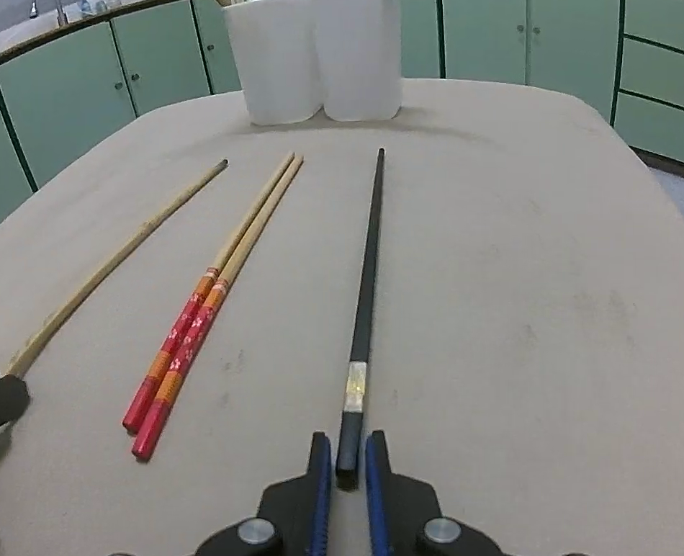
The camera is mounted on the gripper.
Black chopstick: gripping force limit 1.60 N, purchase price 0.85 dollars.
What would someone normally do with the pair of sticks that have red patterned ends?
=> They are chopsticks, normally used for picking up and eating food.
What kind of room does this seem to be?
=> It looks like a kitchen, with green cabinets around a pale table.
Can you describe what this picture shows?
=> A gripper is positioned around the end of a black chopstick on a pale table, with a pair of red-ended wooden chopsticks and another wooden stick to the left, white containers behind them, and green cabinets in the background.
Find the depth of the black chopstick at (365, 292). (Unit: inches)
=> 7.0 inches.
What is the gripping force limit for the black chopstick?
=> 1.60 N
